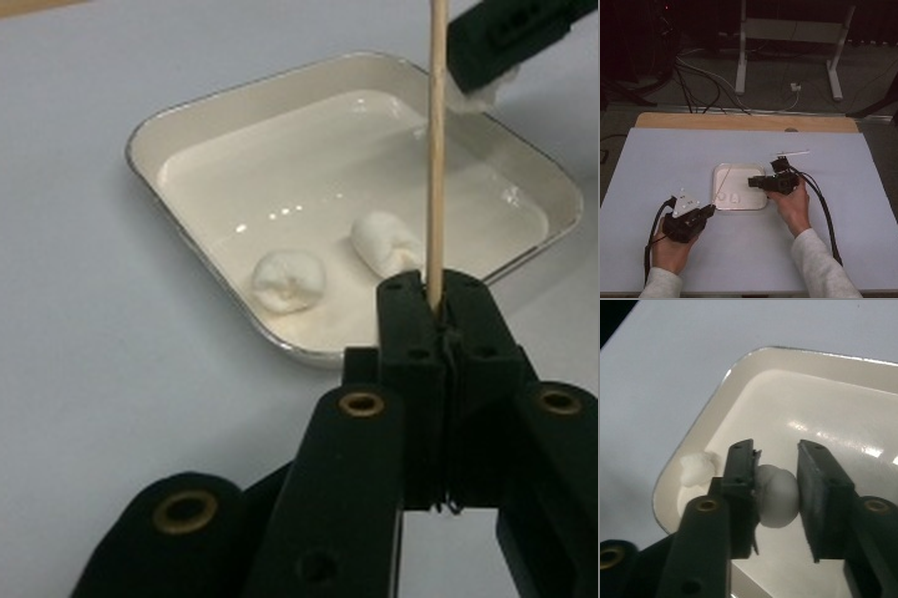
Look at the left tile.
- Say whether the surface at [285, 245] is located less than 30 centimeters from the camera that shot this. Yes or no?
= Yes.
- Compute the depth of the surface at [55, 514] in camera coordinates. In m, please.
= 0.162
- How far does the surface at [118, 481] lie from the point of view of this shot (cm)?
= 16.6
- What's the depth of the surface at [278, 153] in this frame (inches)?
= 10.1
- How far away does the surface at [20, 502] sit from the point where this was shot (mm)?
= 165
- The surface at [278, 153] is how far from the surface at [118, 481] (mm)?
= 157
